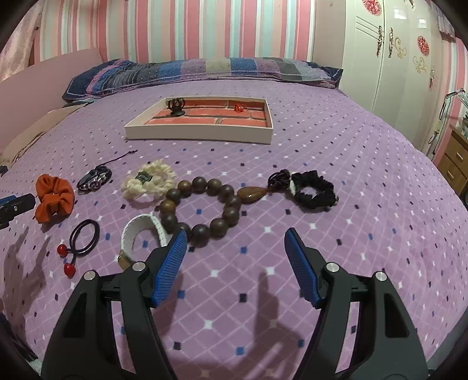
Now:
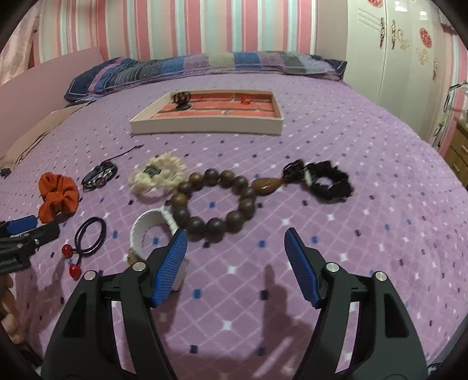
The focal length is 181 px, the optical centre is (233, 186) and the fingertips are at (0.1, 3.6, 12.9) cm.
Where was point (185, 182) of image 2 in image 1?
[174, 189]
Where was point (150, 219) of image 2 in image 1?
[140, 223]
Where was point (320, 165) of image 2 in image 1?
[306, 175]
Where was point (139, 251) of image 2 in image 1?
[129, 253]
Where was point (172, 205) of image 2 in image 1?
[160, 211]
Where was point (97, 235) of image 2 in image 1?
[91, 236]
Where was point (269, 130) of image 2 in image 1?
[259, 139]
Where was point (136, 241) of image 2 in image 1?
[126, 244]
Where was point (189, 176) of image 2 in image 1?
[178, 184]
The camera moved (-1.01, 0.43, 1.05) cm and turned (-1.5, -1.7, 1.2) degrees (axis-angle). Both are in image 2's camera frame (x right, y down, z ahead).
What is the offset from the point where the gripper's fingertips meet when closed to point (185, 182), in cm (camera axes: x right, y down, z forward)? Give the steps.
Same point in image 1: (174, 189)
Lens distortion: small
Without the rotation = (174, 189) rotated by (1.5, 1.7, -1.2) degrees = (180, 185)
Disparity in x = 180 - 185 = -5 px, too small to triangulate
Depth ≈ 20.2 cm
Right of the camera ≈ -5.5 cm
Down from the camera ≈ -0.4 cm
Offset = (right, down, depth) - fingertips = (-5.5, -0.4, 20.2) - (0.1, 3.6, 12.9) = (-5.6, -4.0, 7.3) cm
Between the fingers? no
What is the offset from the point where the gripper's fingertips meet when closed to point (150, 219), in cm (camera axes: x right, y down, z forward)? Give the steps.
Same point in image 1: (140, 223)
Lens distortion: too large to triangulate
Depth ≈ 16.9 cm
Right of the camera ≈ -8.5 cm
Down from the camera ≈ 3.4 cm
Offset = (right, down, depth) - fingertips = (-8.5, 3.4, 16.9) - (0.1, 3.6, 12.9) = (-8.6, -0.2, 4.0) cm
Between the fingers? no
